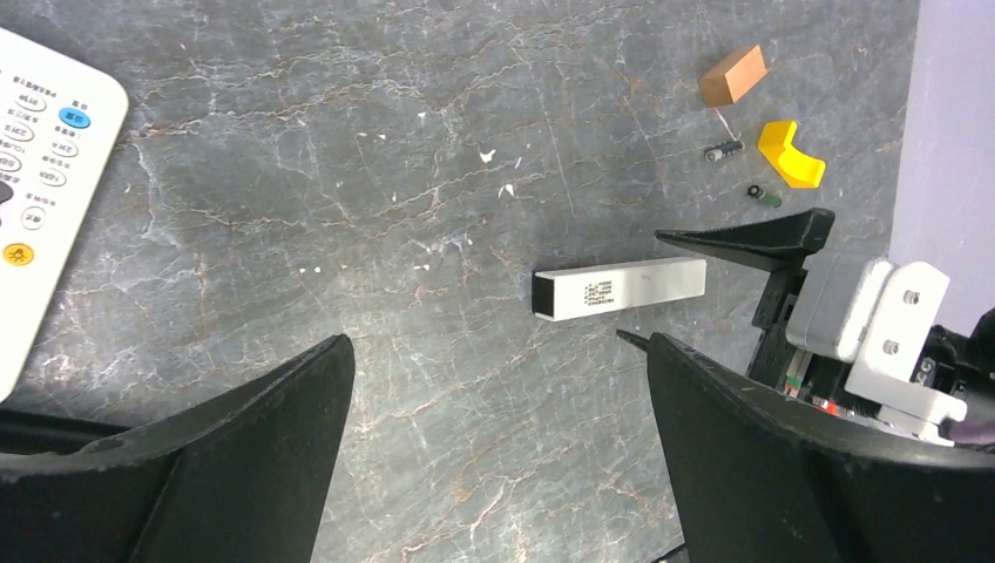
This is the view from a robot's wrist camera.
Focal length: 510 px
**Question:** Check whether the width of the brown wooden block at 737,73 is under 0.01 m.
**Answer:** No

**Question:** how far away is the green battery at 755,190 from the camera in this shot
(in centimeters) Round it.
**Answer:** 45

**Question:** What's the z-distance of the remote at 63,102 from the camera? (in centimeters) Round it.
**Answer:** 18

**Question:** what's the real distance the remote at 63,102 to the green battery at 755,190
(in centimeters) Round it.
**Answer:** 47

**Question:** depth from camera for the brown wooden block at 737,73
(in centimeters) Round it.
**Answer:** 38

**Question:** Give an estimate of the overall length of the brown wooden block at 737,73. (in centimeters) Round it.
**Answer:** 6

